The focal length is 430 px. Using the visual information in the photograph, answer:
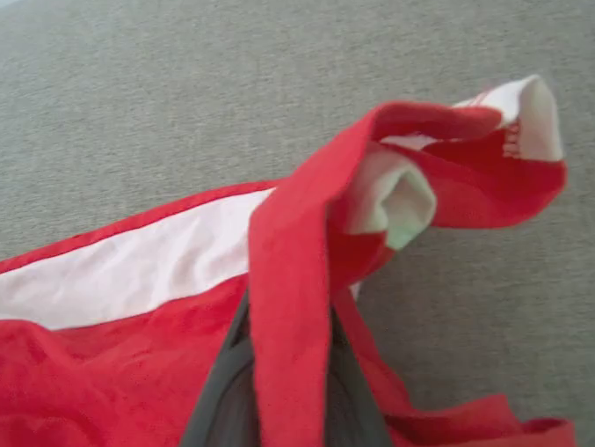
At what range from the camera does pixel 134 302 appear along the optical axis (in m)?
0.174

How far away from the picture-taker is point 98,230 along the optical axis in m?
0.200

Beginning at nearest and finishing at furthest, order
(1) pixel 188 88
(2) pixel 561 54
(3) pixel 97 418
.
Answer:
(3) pixel 97 418 → (2) pixel 561 54 → (1) pixel 188 88

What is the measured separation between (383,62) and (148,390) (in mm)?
173

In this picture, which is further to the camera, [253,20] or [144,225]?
[253,20]

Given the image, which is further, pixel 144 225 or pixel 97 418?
pixel 144 225

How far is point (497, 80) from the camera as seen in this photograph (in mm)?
189

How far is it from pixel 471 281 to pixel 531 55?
10.8cm

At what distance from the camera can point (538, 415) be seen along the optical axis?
140 millimetres

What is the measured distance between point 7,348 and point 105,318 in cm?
3.9

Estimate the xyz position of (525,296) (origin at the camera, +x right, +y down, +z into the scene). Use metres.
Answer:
(0.080, 0.026, 0.153)

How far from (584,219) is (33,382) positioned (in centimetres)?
21.4

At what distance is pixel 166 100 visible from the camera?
0.230m

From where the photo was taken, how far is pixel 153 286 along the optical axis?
0.574 feet

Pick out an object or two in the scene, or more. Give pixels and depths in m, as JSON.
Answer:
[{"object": "garment", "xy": [18, 412], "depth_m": 0.158}]

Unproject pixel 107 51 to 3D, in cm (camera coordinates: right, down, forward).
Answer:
(-11.8, -10.7, 26.6)

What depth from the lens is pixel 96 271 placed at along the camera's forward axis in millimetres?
185

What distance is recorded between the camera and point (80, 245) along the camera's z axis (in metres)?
0.196
